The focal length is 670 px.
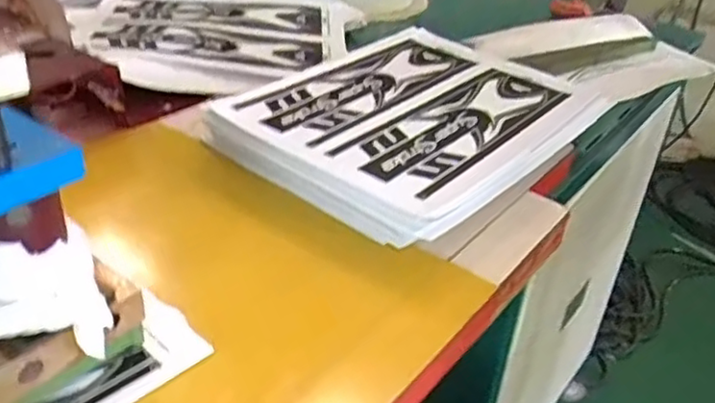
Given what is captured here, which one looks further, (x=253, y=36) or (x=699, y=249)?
(x=699, y=249)

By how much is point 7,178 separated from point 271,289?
0.213 meters

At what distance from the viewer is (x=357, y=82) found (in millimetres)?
645

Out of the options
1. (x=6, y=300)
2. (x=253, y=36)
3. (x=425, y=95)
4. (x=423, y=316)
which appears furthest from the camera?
(x=253, y=36)

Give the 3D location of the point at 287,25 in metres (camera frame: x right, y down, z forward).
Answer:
(-0.092, -0.232, 0.885)

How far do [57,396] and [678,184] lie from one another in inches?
87.06

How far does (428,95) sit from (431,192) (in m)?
0.168

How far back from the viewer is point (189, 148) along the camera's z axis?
0.619 metres

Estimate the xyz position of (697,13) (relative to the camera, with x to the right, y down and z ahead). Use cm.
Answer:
(107.9, -59.5, 210.9)

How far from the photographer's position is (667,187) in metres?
2.249

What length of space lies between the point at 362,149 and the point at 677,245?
1.641 metres

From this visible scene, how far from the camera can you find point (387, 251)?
1.639ft

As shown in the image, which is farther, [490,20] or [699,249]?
[699,249]

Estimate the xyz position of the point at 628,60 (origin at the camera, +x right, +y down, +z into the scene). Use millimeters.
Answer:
(366, -191, 899)

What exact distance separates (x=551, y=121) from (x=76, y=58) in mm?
437

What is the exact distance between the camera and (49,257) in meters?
0.334

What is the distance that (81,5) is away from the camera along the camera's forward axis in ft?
2.898

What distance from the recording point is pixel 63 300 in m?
0.343

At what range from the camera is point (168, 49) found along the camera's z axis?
76.4 centimetres

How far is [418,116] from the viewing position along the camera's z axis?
59.1cm

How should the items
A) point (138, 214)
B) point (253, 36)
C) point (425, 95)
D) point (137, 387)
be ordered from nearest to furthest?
point (137, 387) → point (138, 214) → point (425, 95) → point (253, 36)

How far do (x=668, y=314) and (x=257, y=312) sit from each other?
1543 millimetres

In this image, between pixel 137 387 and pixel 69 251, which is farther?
pixel 137 387
